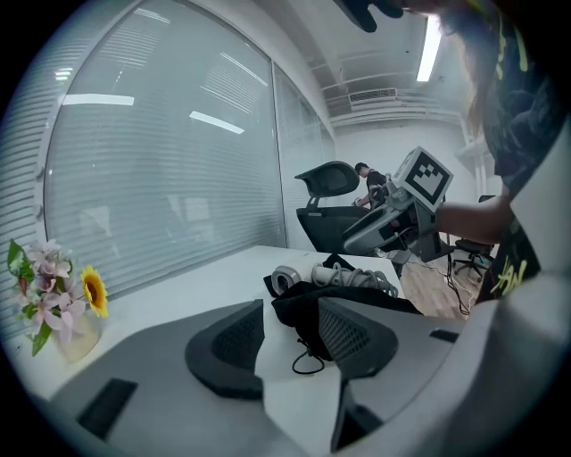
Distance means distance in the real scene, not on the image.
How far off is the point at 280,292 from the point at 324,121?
8.776 feet

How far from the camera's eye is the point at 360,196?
2.473m

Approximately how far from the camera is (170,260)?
14.26 inches

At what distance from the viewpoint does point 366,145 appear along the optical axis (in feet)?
7.414

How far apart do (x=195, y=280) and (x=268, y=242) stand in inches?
19.84

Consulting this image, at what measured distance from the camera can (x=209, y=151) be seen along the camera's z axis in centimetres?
46.3

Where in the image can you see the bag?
(303, 308)

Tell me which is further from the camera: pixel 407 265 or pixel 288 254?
pixel 407 265

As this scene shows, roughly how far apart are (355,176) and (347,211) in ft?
0.509

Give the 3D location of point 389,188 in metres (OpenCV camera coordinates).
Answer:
(0.172, -0.070, 0.187)

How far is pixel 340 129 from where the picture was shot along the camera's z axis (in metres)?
2.430

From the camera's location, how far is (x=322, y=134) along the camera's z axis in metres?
1.795

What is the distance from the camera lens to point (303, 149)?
1204 millimetres

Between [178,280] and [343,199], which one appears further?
[343,199]

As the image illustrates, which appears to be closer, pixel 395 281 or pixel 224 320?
pixel 224 320

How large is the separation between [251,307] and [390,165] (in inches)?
125.43

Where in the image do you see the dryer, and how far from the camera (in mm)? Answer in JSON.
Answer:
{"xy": [291, 278], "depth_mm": 236}

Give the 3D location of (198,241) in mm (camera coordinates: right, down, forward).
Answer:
(-331, 42, 455)

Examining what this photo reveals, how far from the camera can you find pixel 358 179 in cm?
51.2
